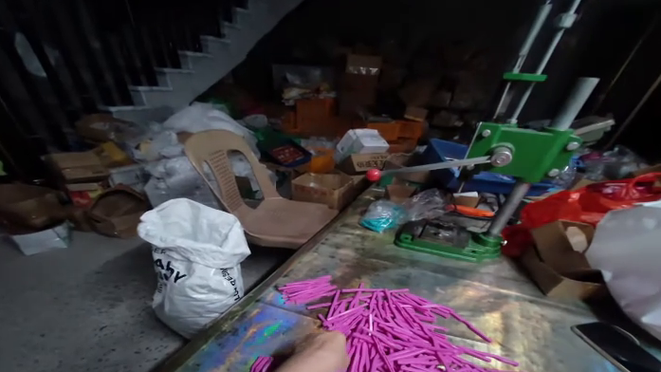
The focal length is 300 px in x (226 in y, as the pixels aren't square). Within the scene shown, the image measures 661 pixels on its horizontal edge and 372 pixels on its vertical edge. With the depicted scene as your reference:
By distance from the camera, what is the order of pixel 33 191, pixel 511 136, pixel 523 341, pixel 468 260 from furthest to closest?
pixel 33 191 > pixel 468 260 > pixel 511 136 > pixel 523 341

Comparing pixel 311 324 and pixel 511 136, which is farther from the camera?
pixel 511 136

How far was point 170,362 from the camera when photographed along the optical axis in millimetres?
399

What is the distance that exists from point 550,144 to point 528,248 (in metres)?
0.313

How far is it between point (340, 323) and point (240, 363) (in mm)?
178

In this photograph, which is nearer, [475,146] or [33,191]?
[475,146]

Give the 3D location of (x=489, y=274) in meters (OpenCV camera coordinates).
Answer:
(0.384, 0.275, 0.655)

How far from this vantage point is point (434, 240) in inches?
28.73

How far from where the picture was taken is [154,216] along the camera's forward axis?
3.032ft

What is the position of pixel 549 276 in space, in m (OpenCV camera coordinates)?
(0.469, 0.248, 0.575)

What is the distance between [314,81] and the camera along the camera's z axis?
4.561 meters

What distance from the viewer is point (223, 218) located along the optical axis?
0.970m

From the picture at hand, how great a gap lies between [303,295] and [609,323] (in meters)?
0.598

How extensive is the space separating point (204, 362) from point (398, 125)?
4.419 meters

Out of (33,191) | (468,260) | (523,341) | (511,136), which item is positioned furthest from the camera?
(33,191)

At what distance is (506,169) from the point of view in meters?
0.663

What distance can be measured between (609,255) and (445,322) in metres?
0.356

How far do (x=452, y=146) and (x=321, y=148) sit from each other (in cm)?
250.8

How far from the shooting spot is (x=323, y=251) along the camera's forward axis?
73.1 cm

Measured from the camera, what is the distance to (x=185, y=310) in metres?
0.805

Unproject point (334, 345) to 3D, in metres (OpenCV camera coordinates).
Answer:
(0.005, 0.273, 0.332)

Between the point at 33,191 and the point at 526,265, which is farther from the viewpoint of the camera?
the point at 33,191

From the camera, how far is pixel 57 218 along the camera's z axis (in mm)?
1828
